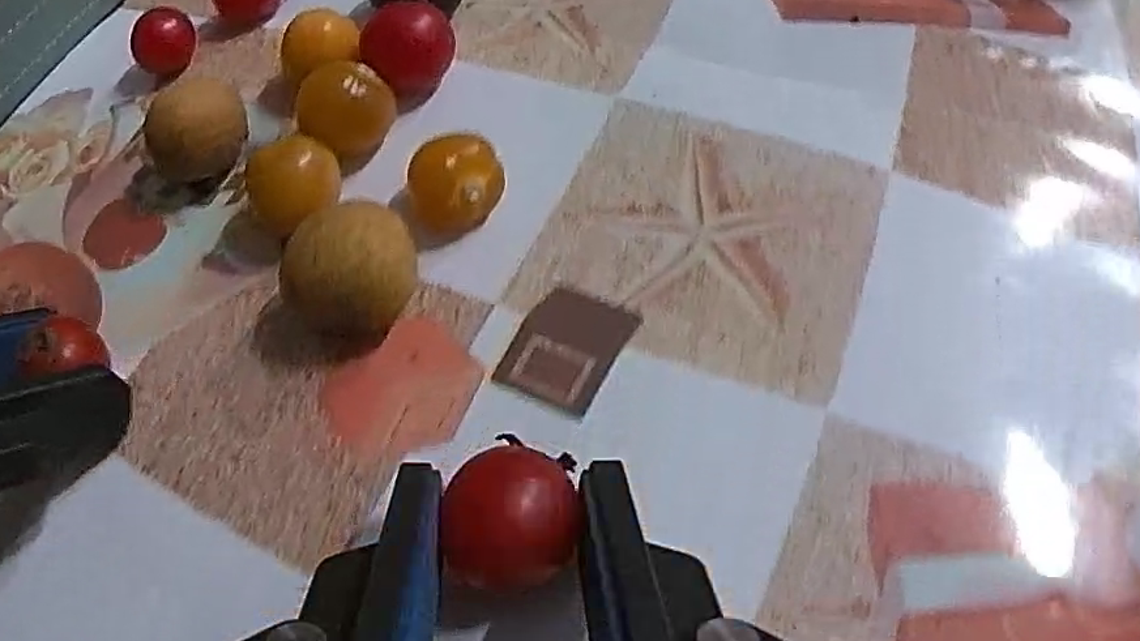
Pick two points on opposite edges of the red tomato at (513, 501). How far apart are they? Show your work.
Actual span ≈ 2.1 cm
Endpoints: (499, 589), (523, 444)
Apparent span = √((523 - 499)² + (589 - 444)²) = 147 px
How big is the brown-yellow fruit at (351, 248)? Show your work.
Actual span ≈ 2.5 cm
Endpoints: (341, 335), (358, 201)
Apparent span = √((358 - 341)² + (335 - 201)²) = 135 px
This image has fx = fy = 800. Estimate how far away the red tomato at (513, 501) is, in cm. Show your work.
Distance = focal length × actual span / apparent span = 800 × 2.1 / 147 = 11.4 cm
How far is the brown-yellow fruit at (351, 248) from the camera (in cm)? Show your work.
Distance = focal length × actual span / apparent span = 800 × 2.5 / 135 = 14.8 cm
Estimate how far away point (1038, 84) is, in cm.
17.1
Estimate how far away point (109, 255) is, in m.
0.181
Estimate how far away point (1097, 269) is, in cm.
13.9
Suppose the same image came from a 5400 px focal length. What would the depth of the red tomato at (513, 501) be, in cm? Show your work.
Distance = focal length × actual span / apparent span = 5400 × 2.1 / 147 = 77.1 cm
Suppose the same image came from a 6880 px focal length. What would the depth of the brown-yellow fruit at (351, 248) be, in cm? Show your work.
Distance = focal length × actual span / apparent span = 6880 × 2.5 / 135 = 127.4 cm
